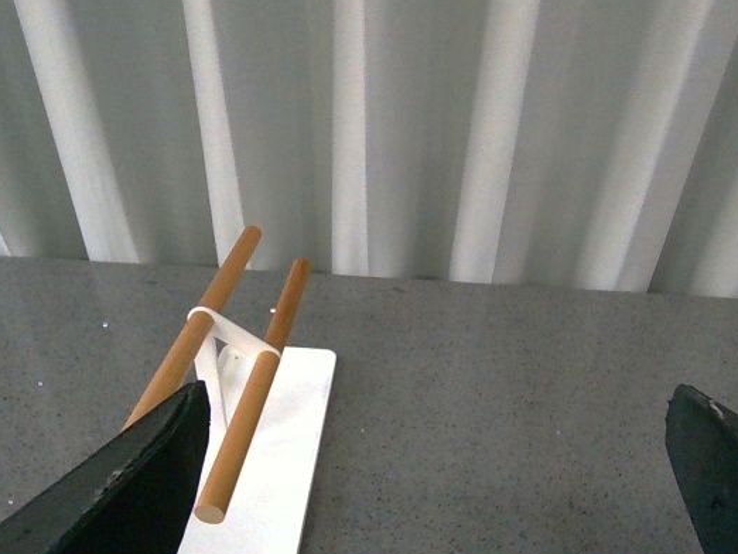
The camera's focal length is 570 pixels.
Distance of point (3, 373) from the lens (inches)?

20.4 in

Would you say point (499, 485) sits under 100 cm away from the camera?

yes

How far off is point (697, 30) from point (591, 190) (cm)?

19.0 cm

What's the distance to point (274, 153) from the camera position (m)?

0.626 m

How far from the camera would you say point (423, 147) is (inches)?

24.2 in

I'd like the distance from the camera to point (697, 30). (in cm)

51.3 cm

